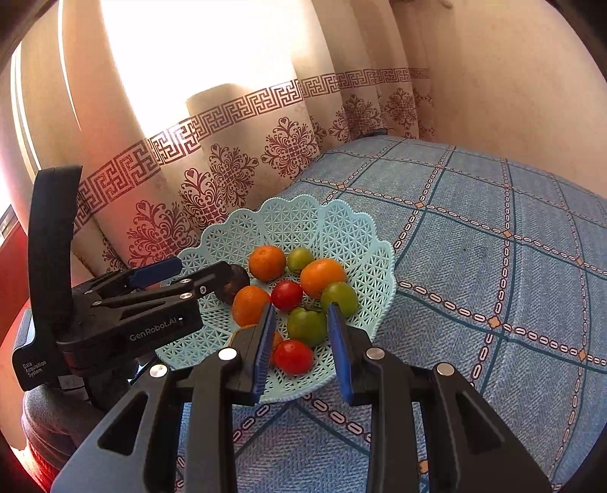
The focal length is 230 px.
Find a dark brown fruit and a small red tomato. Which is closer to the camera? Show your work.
Dark brown fruit: pixel (226, 293), depth ≈ 22.5 cm
Small red tomato: pixel (287, 293), depth ≈ 20.4 cm
Comparison: 20.4 < 22.5
Closer: small red tomato
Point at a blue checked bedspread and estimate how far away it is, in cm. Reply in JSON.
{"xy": [500, 245], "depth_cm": 19.6}
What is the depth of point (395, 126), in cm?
67.4
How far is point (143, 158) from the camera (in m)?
0.221
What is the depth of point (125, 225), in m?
0.251
